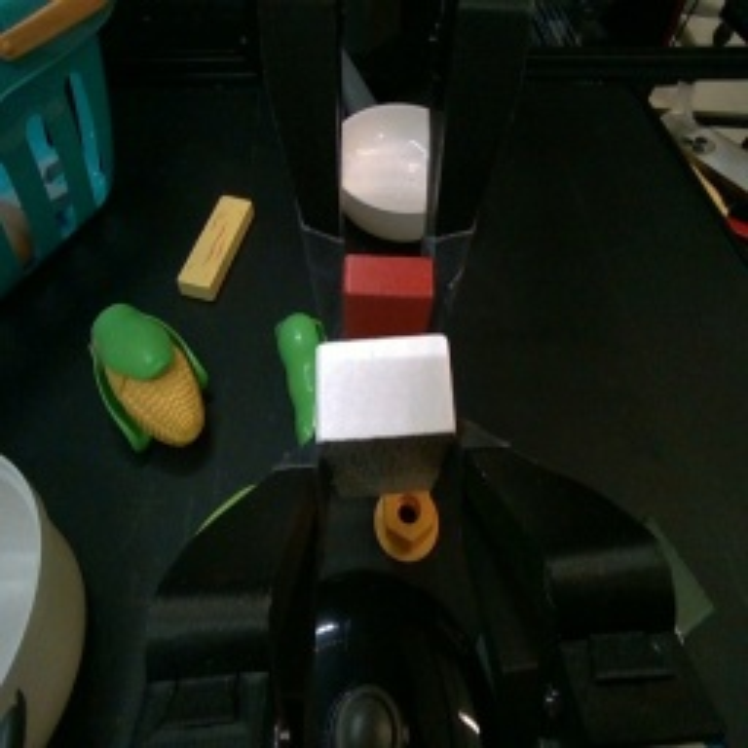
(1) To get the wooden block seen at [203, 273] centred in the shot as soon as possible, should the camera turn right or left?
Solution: left
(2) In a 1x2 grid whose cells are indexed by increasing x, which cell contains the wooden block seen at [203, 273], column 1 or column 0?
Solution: column 0
